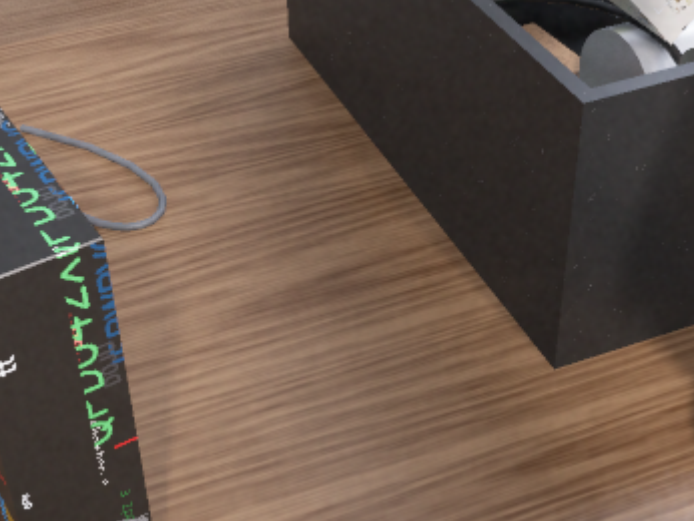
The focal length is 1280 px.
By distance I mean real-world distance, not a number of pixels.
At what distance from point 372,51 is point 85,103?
227 millimetres

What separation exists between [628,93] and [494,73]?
90mm

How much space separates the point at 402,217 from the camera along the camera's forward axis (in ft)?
2.65

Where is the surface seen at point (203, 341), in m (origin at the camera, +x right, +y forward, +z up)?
(-0.081, 0.723, -0.046)

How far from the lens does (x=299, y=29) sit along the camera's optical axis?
95.7 centimetres

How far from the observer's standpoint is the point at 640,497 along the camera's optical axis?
2.078ft

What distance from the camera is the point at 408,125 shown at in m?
0.80

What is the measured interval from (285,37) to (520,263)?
36.2cm

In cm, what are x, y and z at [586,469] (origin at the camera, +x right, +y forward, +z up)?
(11.8, 64.7, -10.4)

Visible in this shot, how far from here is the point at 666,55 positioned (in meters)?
0.80

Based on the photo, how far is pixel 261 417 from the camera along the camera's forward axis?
677 millimetres

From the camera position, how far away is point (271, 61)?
0.96 meters

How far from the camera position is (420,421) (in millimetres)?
674
